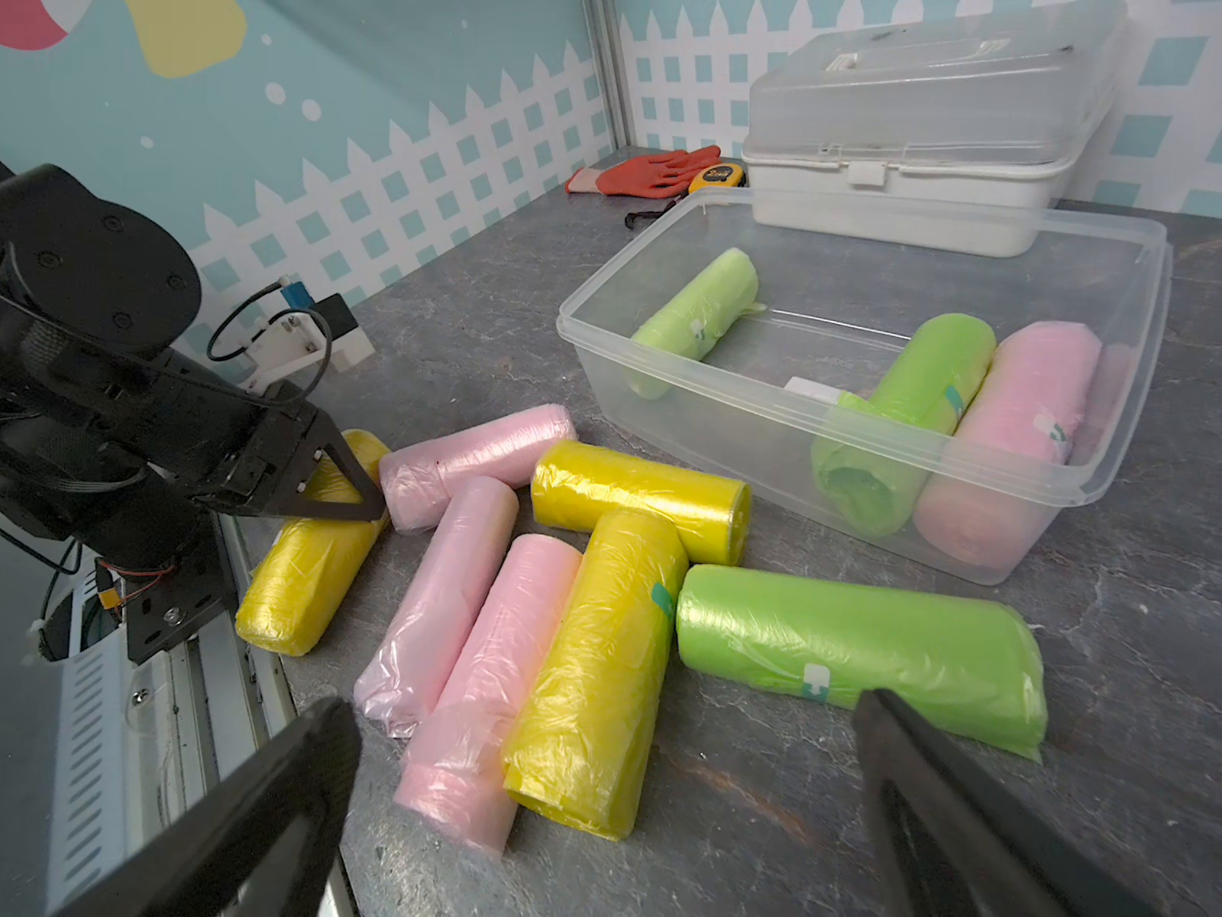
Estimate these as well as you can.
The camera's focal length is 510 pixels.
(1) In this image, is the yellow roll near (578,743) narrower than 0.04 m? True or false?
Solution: False.
